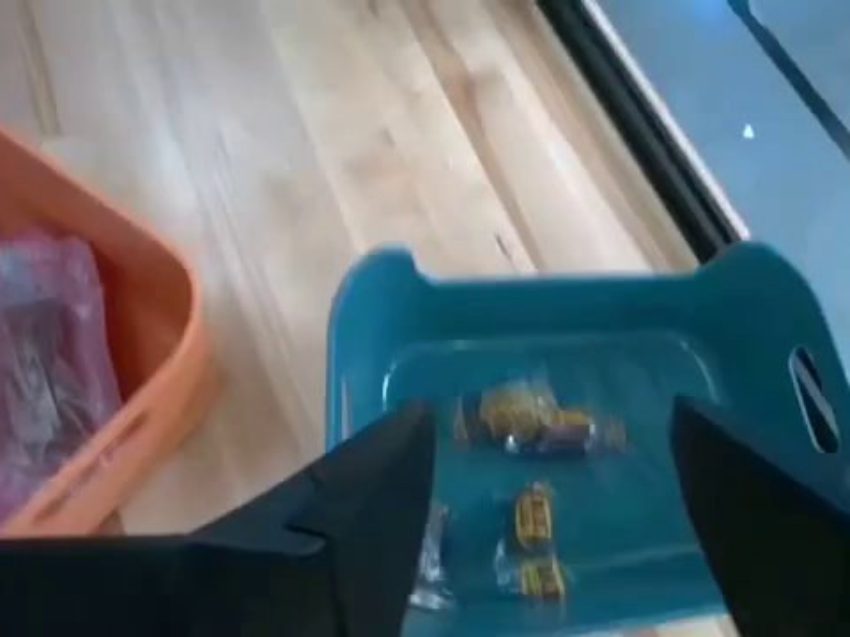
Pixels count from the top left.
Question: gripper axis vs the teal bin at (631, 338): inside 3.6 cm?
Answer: no

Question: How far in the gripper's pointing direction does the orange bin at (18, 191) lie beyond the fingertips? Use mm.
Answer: ~158 mm

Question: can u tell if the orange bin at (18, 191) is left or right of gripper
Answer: left

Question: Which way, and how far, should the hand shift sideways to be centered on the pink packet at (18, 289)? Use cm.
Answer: 21.5 cm to the left

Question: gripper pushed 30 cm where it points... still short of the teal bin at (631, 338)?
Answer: no

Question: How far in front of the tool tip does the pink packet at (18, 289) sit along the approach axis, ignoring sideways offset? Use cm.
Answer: ~13.1 cm

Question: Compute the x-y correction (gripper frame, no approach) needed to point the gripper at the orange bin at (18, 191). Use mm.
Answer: 226 mm to the left / 20 mm up

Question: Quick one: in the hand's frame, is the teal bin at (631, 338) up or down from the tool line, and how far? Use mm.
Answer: 62 mm down

